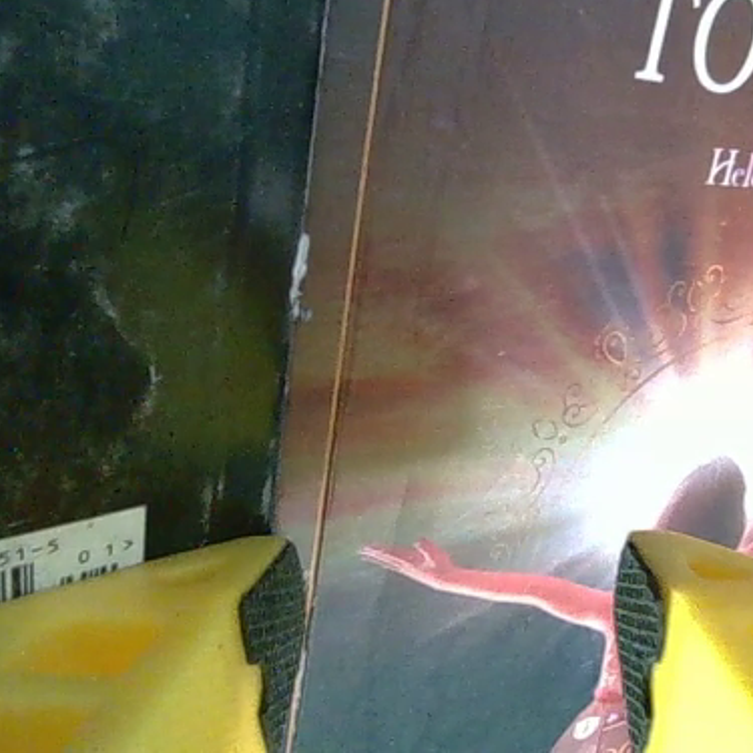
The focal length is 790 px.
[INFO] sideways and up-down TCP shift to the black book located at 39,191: left: 3 cm, up: 5 cm
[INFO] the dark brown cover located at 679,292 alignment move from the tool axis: right: 3 cm, up: 2 cm
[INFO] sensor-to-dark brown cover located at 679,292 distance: 11 cm
